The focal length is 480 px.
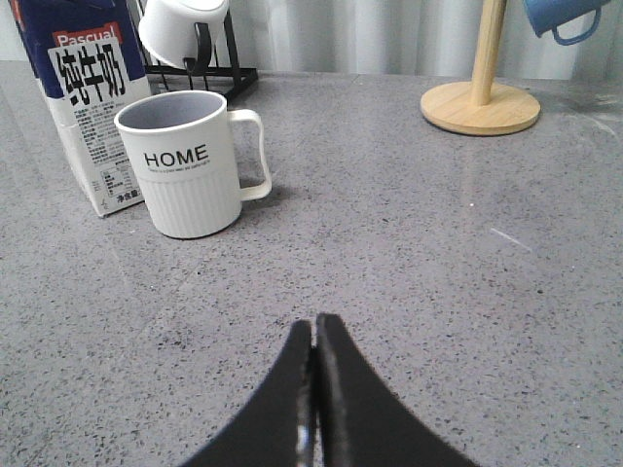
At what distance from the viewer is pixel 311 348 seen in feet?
0.318

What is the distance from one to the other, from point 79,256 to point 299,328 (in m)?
0.314

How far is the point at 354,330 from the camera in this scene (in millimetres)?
284

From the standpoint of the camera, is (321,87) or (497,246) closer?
(497,246)

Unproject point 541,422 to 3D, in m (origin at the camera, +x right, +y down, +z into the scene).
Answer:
(0.106, 0.094, 0.226)

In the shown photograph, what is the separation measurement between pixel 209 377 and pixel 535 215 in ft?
0.862

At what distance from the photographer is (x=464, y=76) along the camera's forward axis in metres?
0.638

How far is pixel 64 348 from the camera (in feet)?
0.945

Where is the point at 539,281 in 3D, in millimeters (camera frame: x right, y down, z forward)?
(142, 37, 304)

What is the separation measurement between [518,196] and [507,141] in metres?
0.100

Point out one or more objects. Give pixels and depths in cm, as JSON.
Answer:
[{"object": "carton", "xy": [89, 108], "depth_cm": 36.3}, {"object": "cup", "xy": [190, 165], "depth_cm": 33.5}]

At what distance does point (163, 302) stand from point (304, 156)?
0.732 feet

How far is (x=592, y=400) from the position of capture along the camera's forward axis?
23.4cm

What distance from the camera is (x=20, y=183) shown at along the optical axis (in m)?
0.487

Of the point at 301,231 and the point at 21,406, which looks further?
the point at 301,231

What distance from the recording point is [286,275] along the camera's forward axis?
0.329m

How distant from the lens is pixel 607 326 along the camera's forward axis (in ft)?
0.887
